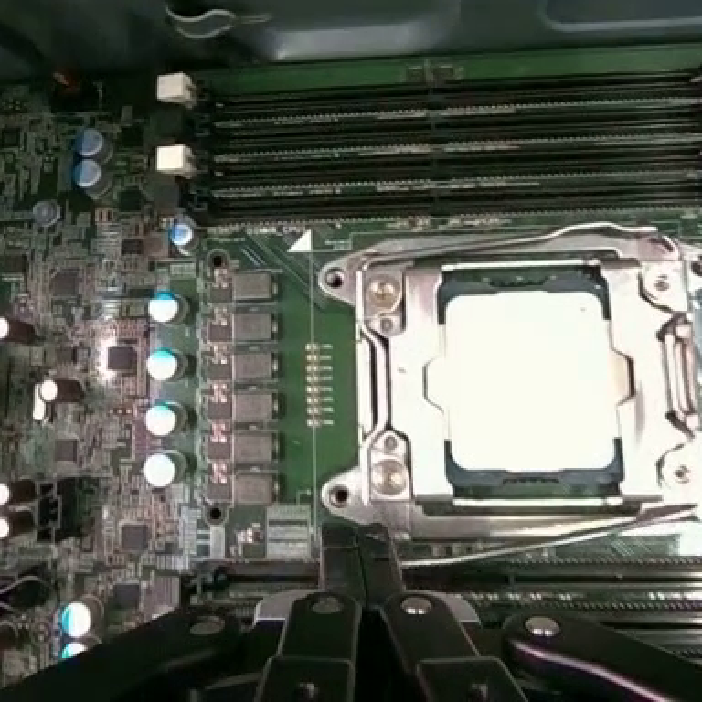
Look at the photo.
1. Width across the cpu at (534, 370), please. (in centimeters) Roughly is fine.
5 cm
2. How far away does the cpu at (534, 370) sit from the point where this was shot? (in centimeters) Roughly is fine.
18 cm
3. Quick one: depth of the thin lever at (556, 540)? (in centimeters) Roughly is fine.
17 cm
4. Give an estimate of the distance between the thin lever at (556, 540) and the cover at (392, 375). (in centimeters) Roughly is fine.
6 cm
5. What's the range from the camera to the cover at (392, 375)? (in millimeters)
182 mm
